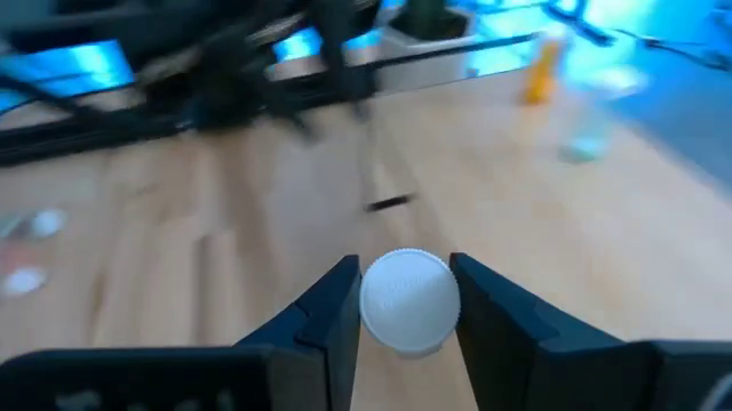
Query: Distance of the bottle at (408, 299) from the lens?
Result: 9.5 cm.
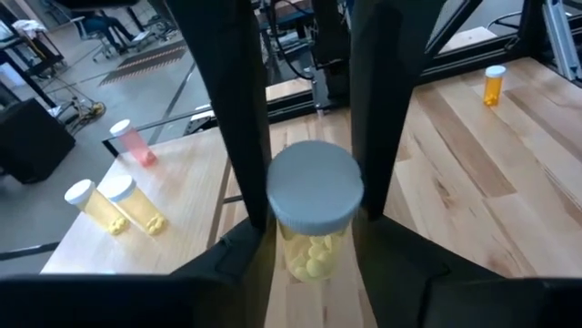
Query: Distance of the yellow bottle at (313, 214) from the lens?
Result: 7.7 cm.
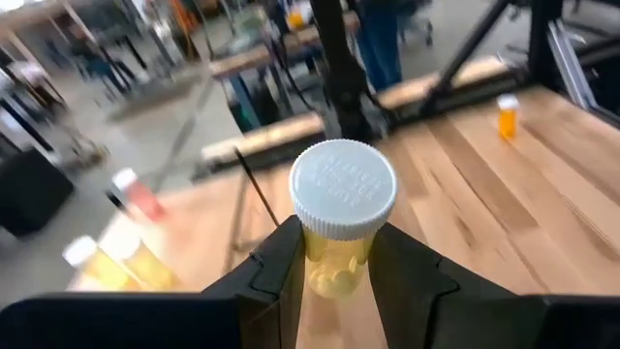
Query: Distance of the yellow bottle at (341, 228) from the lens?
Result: 7.3 cm.
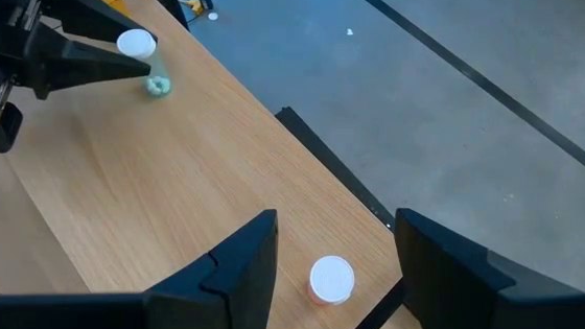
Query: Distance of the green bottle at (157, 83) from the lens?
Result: 30.5 cm.
